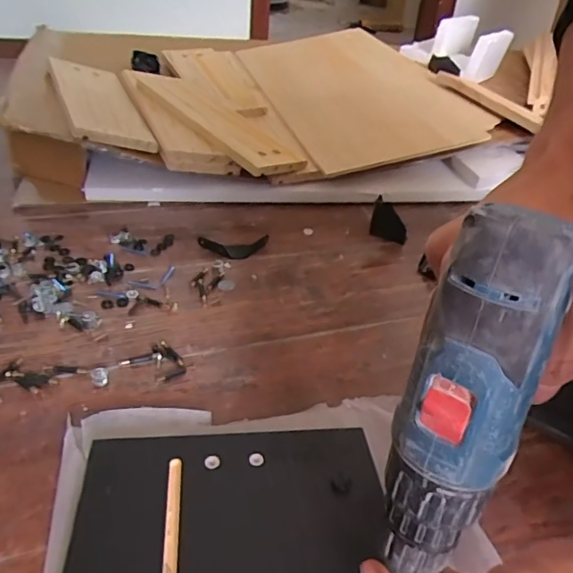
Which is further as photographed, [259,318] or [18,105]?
[18,105]

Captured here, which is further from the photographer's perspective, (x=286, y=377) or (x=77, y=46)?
(x=77, y=46)

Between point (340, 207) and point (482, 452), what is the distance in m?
0.640

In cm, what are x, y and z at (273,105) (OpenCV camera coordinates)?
(-2.4, -33.0, 93.4)

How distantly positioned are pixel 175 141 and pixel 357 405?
459 mm

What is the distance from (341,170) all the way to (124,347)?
0.436 metres

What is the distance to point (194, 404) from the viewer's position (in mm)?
458

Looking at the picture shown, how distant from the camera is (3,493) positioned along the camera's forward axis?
0.374 m

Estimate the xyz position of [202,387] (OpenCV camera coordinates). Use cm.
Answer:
(-7.8, 9.4, 47.4)

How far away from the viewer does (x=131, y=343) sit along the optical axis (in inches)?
20.21

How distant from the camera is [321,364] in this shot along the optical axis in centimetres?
51.7

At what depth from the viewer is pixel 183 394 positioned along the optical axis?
0.464 meters

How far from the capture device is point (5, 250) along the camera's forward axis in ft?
2.015

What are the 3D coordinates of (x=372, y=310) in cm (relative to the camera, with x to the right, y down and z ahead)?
(10.1, 2.8, 60.2)

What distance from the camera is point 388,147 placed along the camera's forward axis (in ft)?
2.675

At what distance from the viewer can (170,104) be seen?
78.4cm

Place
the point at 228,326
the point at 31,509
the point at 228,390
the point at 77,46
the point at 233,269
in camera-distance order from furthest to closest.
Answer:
the point at 77,46
the point at 233,269
the point at 228,326
the point at 228,390
the point at 31,509

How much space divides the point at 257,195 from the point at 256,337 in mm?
313

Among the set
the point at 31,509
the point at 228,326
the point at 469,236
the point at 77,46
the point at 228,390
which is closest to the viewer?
the point at 469,236

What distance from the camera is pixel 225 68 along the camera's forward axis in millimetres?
1046

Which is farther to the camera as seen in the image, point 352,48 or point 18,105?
point 352,48

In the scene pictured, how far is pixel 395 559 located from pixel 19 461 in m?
0.300

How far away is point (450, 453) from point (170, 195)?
25.13 inches
